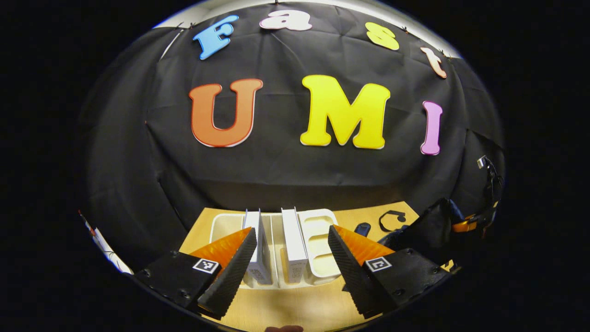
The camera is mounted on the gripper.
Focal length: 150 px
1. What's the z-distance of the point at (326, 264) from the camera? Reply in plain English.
The point at (326, 264) sits about 234mm away.
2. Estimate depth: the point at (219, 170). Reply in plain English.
511mm or so.
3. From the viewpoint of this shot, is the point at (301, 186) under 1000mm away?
yes
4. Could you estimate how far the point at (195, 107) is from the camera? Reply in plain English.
The camera is 401mm from the point at (195, 107).
